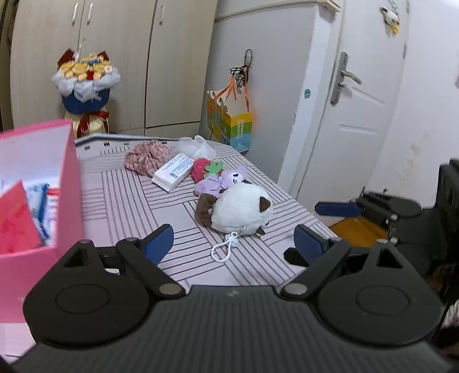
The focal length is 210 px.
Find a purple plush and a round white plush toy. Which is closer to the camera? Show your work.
Purple plush: at (214, 184), depth ~ 35.3 cm
Round white plush toy: at (243, 210), depth ~ 26.9 cm
Compare the depths: 26.9 < 35.3
Answer: round white plush toy
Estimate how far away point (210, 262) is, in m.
0.253
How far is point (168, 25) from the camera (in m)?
0.829
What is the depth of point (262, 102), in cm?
82.3
